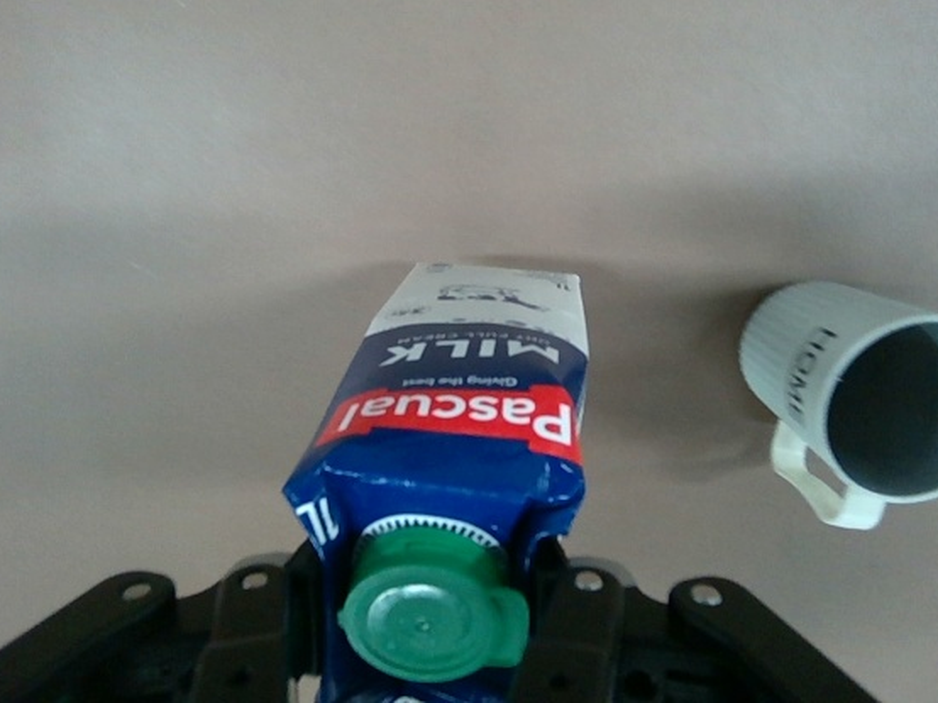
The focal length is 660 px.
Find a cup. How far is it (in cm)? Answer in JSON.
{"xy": [899, 390], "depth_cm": 33.3}
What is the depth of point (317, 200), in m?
0.350
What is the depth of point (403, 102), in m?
0.339
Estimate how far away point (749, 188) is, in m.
0.346
